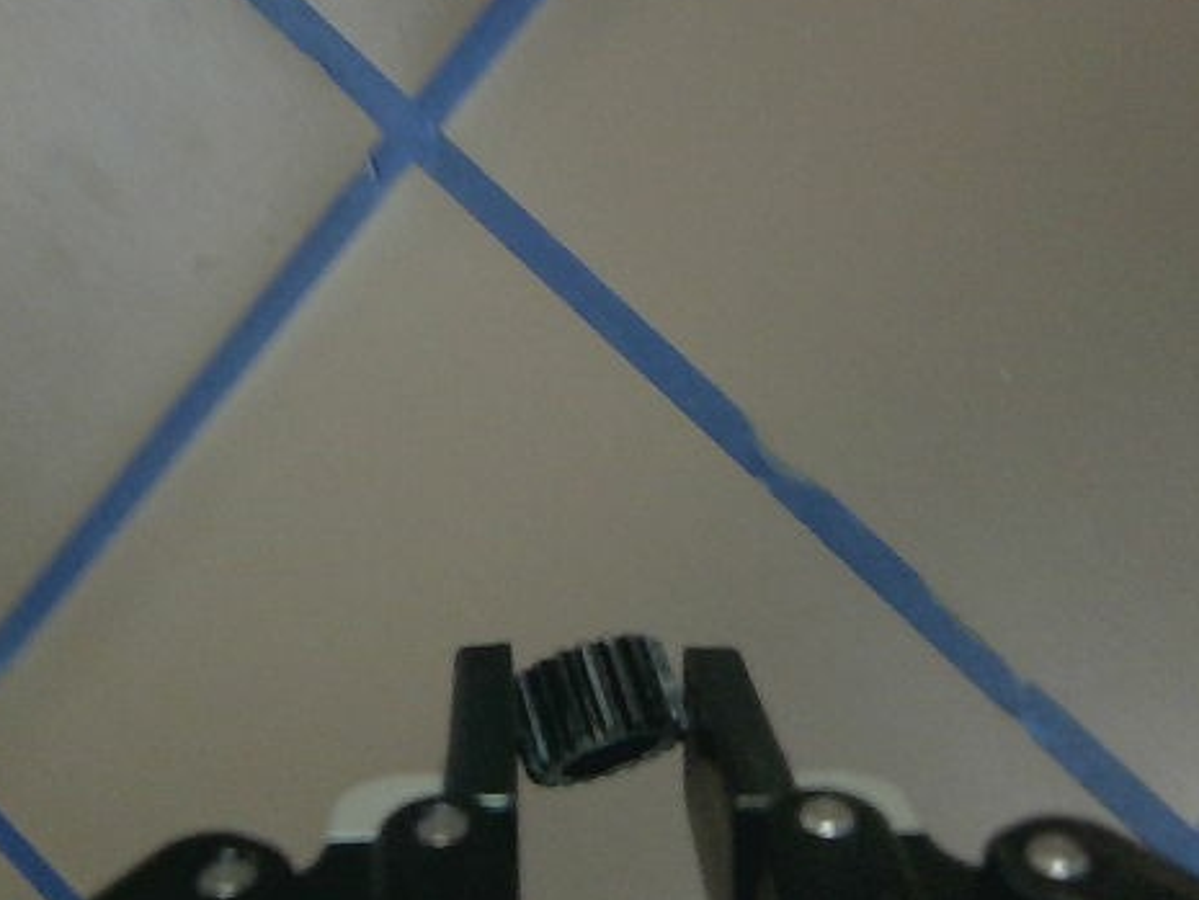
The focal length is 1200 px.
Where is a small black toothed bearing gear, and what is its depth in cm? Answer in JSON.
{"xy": [602, 715], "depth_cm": 13.7}
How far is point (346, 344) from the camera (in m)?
0.30
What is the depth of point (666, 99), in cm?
27.5
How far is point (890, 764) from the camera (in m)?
0.28
